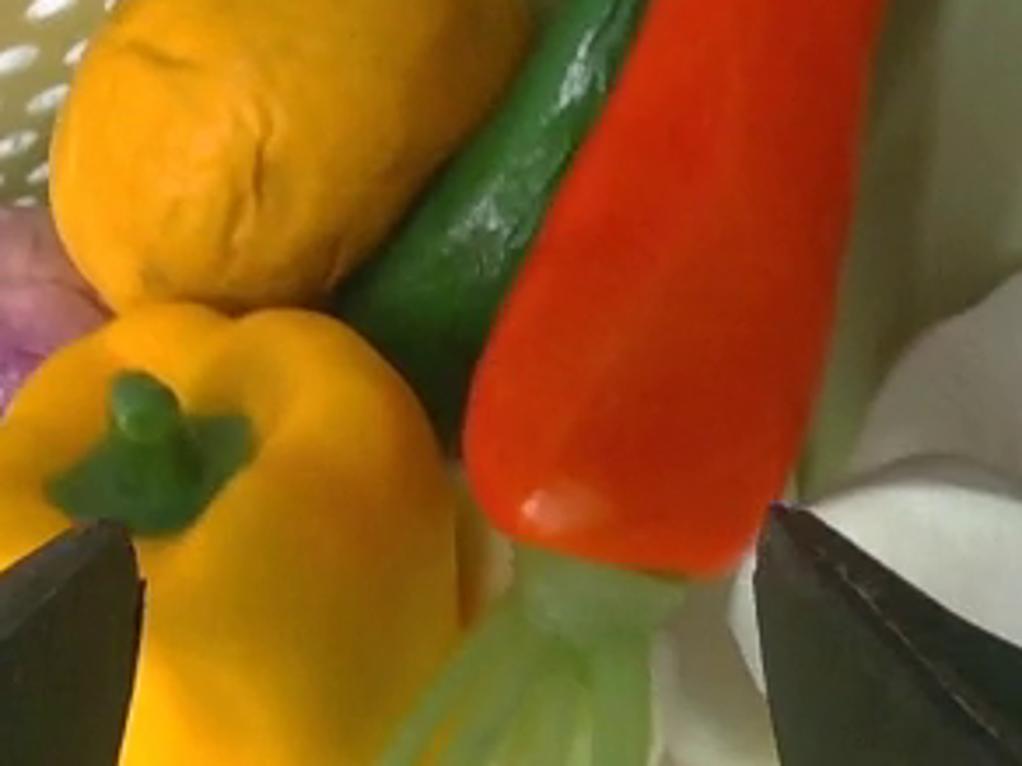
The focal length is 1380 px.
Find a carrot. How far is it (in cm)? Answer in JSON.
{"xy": [649, 369], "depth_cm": 16.0}
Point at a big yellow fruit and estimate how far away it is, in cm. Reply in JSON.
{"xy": [285, 78], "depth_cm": 18.5}
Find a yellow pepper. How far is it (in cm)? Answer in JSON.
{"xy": [260, 449], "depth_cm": 17.9}
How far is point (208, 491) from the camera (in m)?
0.173
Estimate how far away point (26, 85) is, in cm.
23.1
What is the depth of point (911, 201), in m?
0.201
